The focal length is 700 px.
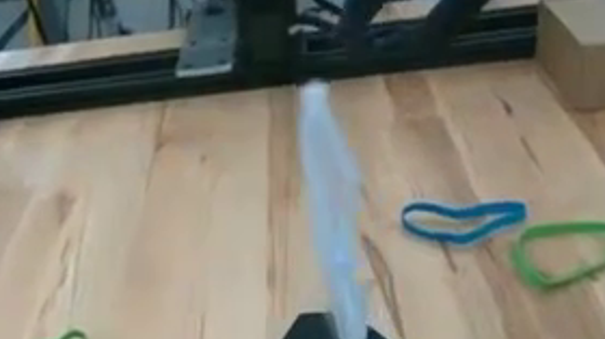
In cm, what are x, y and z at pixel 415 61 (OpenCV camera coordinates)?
(9.7, -9.2, 62.2)

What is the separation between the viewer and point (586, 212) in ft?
1.40

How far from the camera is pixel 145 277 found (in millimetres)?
413

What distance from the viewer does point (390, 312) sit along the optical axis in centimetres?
36.7

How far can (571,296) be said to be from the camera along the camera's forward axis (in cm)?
36.4

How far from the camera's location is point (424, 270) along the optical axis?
0.39 m

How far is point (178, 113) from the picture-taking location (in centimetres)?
60.1

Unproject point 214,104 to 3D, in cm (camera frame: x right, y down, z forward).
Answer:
(-7.6, -5.5, 60.9)

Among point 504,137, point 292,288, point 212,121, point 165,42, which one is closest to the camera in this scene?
point 292,288

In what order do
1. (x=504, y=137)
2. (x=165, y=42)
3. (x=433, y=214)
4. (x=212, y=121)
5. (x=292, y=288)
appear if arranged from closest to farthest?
(x=292, y=288) < (x=433, y=214) < (x=504, y=137) < (x=212, y=121) < (x=165, y=42)

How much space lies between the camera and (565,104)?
0.54m

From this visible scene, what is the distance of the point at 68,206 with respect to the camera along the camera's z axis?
1.622ft

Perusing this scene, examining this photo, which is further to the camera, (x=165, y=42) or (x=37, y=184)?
(x=165, y=42)

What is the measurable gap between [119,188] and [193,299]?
0.475ft

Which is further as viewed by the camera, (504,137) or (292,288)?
(504,137)

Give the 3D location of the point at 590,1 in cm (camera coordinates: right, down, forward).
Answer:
(22.8, -13.2, 57.9)

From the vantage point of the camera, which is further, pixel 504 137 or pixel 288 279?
pixel 504 137

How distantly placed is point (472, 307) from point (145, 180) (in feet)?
0.85

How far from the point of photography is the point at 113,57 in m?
0.69

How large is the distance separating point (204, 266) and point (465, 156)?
199mm

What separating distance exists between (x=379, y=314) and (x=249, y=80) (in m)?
0.31

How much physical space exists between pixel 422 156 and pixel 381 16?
25.9 cm

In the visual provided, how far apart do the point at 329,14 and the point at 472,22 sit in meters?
0.13
